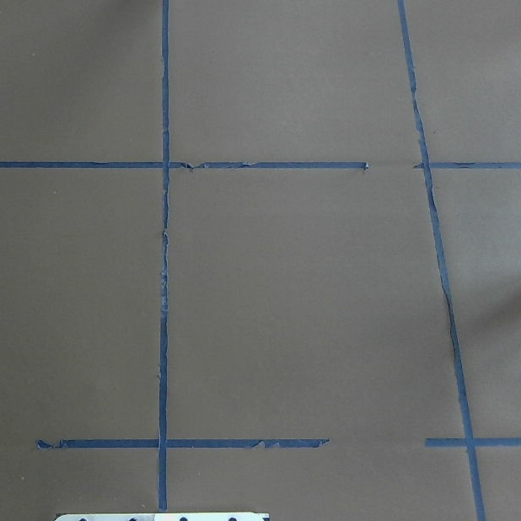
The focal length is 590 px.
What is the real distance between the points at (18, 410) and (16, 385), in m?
0.033
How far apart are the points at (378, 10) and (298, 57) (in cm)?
17.4
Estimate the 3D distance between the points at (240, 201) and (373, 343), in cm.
27.5
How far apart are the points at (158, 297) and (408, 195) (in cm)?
40.8
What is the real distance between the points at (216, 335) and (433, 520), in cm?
35.1
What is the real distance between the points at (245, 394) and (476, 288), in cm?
36.1
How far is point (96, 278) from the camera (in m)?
0.834
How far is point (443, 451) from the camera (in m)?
0.759
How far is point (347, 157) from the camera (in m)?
0.904
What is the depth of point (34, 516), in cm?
72.5
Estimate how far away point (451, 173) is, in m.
0.896
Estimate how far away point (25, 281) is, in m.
0.832
